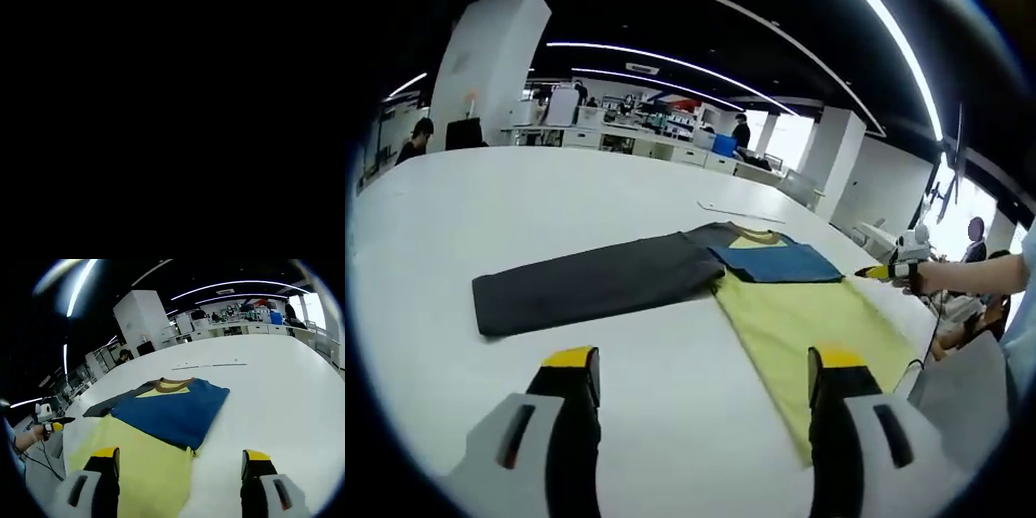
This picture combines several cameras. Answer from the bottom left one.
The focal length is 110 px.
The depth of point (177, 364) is 48 cm.
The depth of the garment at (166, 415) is 22 cm.
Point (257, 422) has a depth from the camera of 14 cm.
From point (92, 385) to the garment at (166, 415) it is 141 cm.
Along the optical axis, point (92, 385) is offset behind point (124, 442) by 94 cm.
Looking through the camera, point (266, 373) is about 23 cm away.
